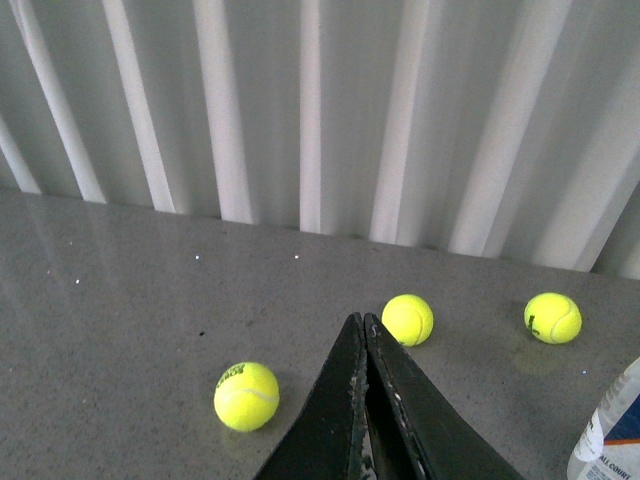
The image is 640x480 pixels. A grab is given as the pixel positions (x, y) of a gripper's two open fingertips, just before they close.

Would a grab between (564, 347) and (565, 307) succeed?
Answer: Yes

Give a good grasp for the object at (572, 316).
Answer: [[516, 311], [588, 333]]

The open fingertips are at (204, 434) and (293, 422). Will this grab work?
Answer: No

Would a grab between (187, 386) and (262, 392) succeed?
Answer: No

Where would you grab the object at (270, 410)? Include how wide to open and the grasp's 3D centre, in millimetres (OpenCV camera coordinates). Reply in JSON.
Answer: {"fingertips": [[205, 404], [288, 392]], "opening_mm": 85, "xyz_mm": [-74, 158, 411]}

